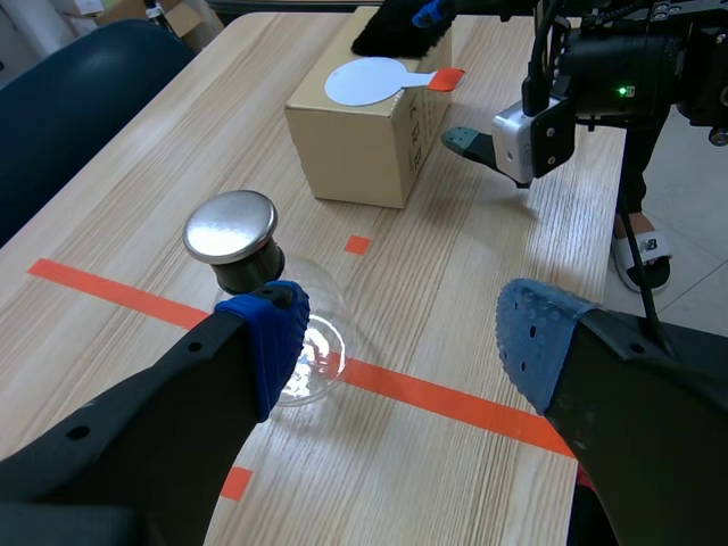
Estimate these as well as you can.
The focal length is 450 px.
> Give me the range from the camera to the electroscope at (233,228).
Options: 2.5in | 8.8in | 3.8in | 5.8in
8.8in
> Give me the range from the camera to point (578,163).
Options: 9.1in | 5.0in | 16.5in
16.5in
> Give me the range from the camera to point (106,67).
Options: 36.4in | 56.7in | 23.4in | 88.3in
23.4in
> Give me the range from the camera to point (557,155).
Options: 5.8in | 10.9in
10.9in
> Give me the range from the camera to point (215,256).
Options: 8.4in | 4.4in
8.4in
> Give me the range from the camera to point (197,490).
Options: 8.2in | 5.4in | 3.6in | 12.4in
3.6in
